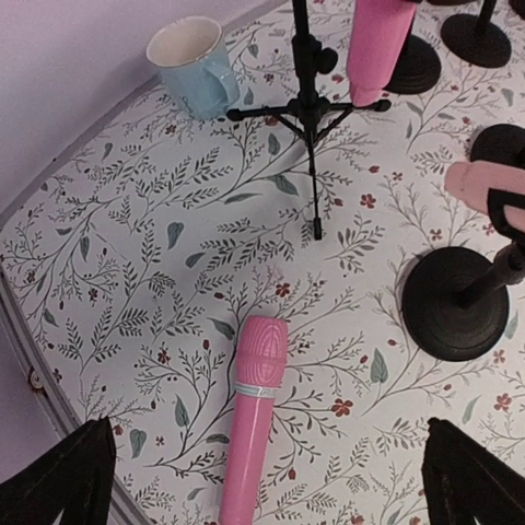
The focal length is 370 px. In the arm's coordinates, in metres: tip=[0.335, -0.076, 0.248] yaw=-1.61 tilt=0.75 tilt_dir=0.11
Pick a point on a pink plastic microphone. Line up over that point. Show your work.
Pink plastic microphone: pixel (263, 345)
Where the gripper would land: (304, 390)
Gap right in the image ≈ -0.033 m
Gap up in the image ≈ 0.042 m
Image right, in the arm's axes = (cos(yaw), sin(yaw)) = (cos(-1.61), sin(-1.61)) = (-0.039, -0.999)
Image up, in the arm's axes = (-sin(yaw), cos(yaw)) = (0.999, -0.039)
Move = gap right · image right + gap up · image up = -0.033 · (-0.039, -0.999) + 0.042 · (0.999, -0.039) = (0.043, 0.031) m
Goal = tip + move = (0.335, -0.076) + (0.043, 0.031) = (0.378, -0.045) m
Length of the move = √(0.043² + 0.031²) = 0.053 m
Lined up already (within 0.02 m)? 0.053 ≥ 0.02, so no
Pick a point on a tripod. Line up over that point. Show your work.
Tripod: pixel (314, 59)
Where the gripper would land: (304, 390)
Gap right in the image ≈ 0.022 m
Gap up in the image ≈ 0.246 m
Image right, in the arm's axes = (cos(yaw), sin(yaw)) = (cos(-1.61), sin(-1.61)) = (-0.039, -0.999)
Image up, in the arm's axes = (-sin(yaw), cos(yaw)) = (0.999, -0.039)
Move = gap right · image right + gap up · image up = 0.022 · (-0.039, -0.999) + 0.246 · (0.999, -0.039) = (0.245, -0.032) m
Goal = tip + move = (0.335, -0.076) + (0.245, -0.032) = (0.580, -0.108) m
Length of the move = √(0.245² + (-0.032)²) = 0.247 m
Lined up already (within 0.02 m)? 0.247 ≥ 0.02, so no
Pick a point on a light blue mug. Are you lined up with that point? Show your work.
Light blue mug: pixel (187, 49)
Where the gripper would land: (304, 390)
Gap right in the image ≈ -0.114 m
Gap up in the image ≈ 0.356 m
Image right, in the arm's axes = (cos(yaw), sin(yaw)) = (cos(-1.61), sin(-1.61)) = (-0.039, -0.999)
Image up, in the arm's axes = (-sin(yaw), cos(yaw)) = (0.999, -0.039)
Move = gap right · image right + gap up · image up = -0.114 · (-0.039, -0.999) + 0.356 · (0.999, -0.039) = (0.360, 0.100) m
Goal = tip + move = (0.335, -0.076) + (0.360, 0.100) = (0.695, 0.024) m
Length of the move = √(0.360² + 0.100²) = 0.374 m
Lined up (within 0.02 m)? 0.374 ≥ 0.02, so no
